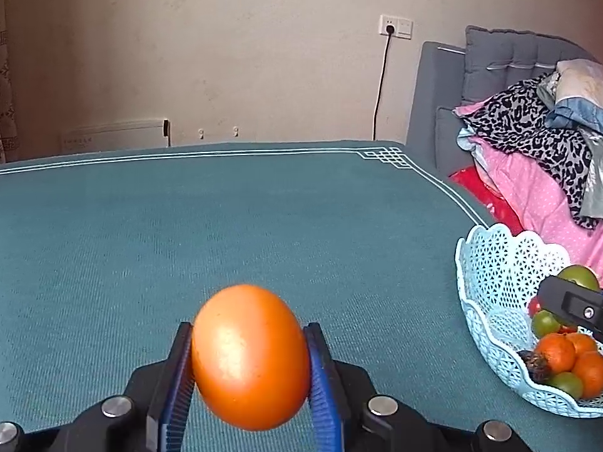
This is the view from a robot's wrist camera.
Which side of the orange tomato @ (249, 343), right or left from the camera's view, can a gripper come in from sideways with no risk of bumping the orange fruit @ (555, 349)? left
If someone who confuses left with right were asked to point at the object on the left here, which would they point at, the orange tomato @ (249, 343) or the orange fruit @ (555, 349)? the orange fruit
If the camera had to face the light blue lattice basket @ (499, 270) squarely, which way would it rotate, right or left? right
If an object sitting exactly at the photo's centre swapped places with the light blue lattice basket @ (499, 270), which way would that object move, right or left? right
